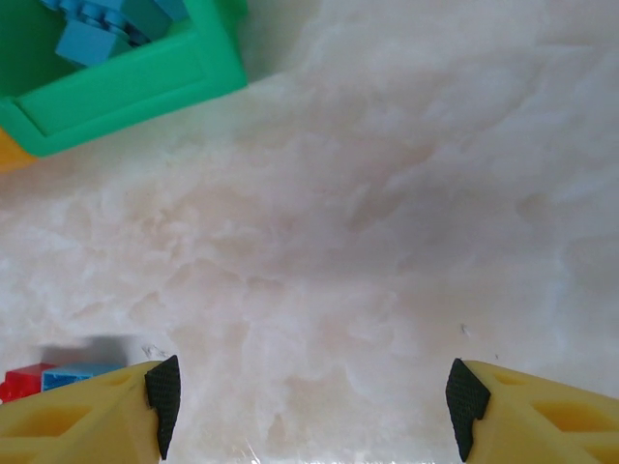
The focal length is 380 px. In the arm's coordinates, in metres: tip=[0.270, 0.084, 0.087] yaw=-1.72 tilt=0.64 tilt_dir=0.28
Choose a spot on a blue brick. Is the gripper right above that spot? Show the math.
Blue brick: pixel (68, 374)
Spot straight below the gripper: (363, 335)
Gap right in the picture ~ -0.139 m
Gap up in the picture ~ -0.020 m
Picture right, in the arm's axes = (cos(yaw), sin(yaw)) = (cos(-1.72), sin(-1.72)) = (-0.149, -0.989)
Picture up, in the arm's axes = (-sin(yaw), cos(yaw)) = (0.989, -0.149)
Move = gap right * picture right + gap up * picture up = -0.139 * (-0.149, -0.989) + (-0.020) * (0.989, -0.149) = (0.001, 0.140) m
New position = tip + move = (0.270, 0.084) + (0.001, 0.140) = (0.271, 0.224) m
Length of the move = sqrt(0.001**2 + 0.140**2) = 0.140 m
Lined up (within 0.02 m)? 0.140 >= 0.02, so no
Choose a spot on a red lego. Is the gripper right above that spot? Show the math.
Red lego: pixel (22, 382)
Spot straight below the gripper: (363, 335)
Gap right in the picture ~ -0.173 m
Gap up in the picture ~ -0.027 m
Picture right, in the arm's axes = (cos(yaw), sin(yaw)) = (cos(-1.72), sin(-1.72)) = (-0.149, -0.989)
Picture up, in the arm's axes = (-sin(yaw), cos(yaw)) = (0.989, -0.149)
Move = gap right * picture right + gap up * picture up = -0.173 * (-0.149, -0.989) + (-0.027) * (0.989, -0.149) = (-0.001, 0.175) m
New position = tip + move = (0.270, 0.084) + (-0.001, 0.175) = (0.269, 0.259) m
Length of the move = sqrt((-0.001)**2 + 0.175**2) = 0.175 m
Lined up (within 0.02 m)? 0.175 >= 0.02, so no
